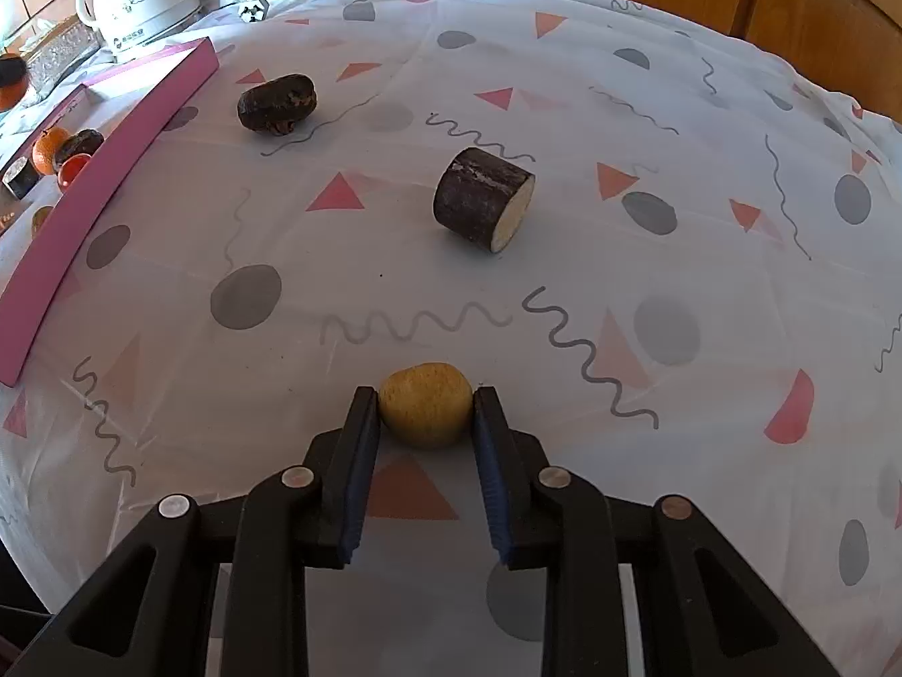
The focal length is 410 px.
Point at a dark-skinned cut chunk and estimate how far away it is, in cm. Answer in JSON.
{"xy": [483, 199], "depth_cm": 14.3}
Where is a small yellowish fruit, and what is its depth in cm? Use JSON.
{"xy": [426, 404], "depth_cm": 10.7}
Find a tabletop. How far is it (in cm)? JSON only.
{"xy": [567, 56], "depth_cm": 26.2}
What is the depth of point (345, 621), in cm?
8.7
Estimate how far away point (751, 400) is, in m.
0.118
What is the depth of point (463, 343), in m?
0.141
